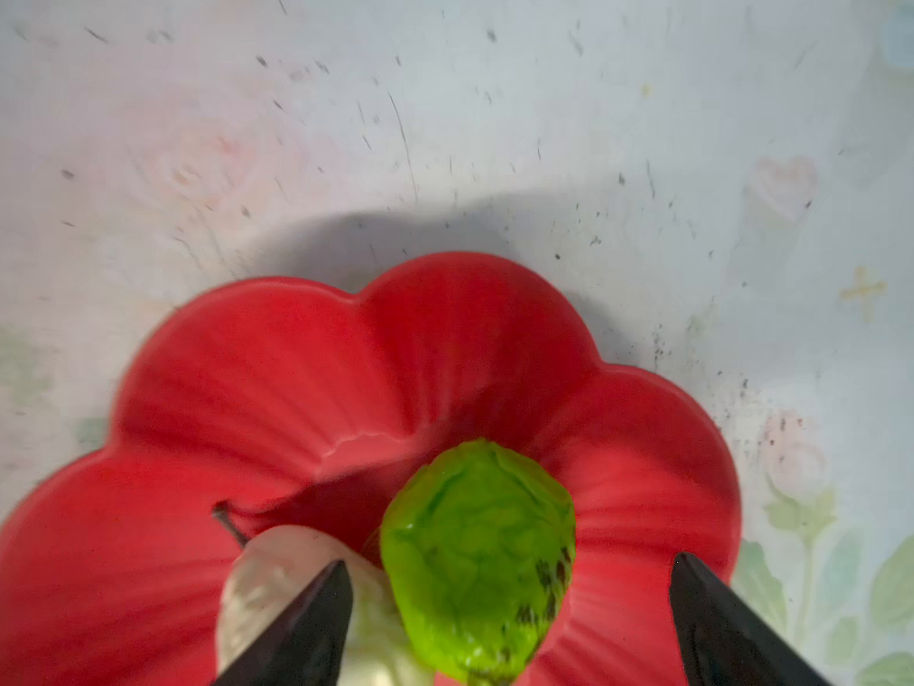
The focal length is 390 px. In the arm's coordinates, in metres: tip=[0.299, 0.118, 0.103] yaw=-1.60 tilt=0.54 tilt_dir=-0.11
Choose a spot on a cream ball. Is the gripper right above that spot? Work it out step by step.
Cream ball: at (278, 569)
Where the gripper would land: (498, 538)
Gap right in the picture ~ -0.078 m
Gap up in the picture ~ -0.017 m
Picture right, in the arm's axes = (cos(yaw), sin(yaw)) = (cos(-1.60), sin(-1.60)) = (-0.029, -1.000)
Picture up, in the arm's axes = (-sin(yaw), cos(yaw)) = (1.000, -0.029)
Move = gap right * picture right + gap up * picture up = -0.078 * (-0.029, -1.000) + (-0.017) * (1.000, -0.029) = (-0.015, 0.078) m
Target = tip + move = (0.299, 0.118) + (-0.015, 0.078) = (0.284, 0.196) m
Length of the move = sqrt((-0.015)**2 + 0.078**2) = 0.079 m
Lined up (within 0.02 m)? 0.079 >= 0.02, so no
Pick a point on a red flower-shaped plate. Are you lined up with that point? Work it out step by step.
Red flower-shaped plate: at (278, 373)
Where the gripper would land: (498, 538)
Gap right in the picture ~ -0.086 m
Gap up in the picture ~ 0.047 m
Picture right, in the arm's axes = (cos(yaw), sin(yaw)) = (cos(-1.60), sin(-1.60)) = (-0.029, -1.000)
Picture up, in the arm's axes = (-sin(yaw), cos(yaw)) = (1.000, -0.029)
Move = gap right * picture right + gap up * picture up = -0.086 * (-0.029, -1.000) + 0.047 * (1.000, -0.029) = (0.049, 0.085) m
Target = tip + move = (0.299, 0.118) + (0.049, 0.085) = (0.348, 0.203) m
Length of the move = sqrt(0.049**2 + 0.085**2) = 0.098 m
Lined up (within 0.02 m)? 0.098 >= 0.02, so no
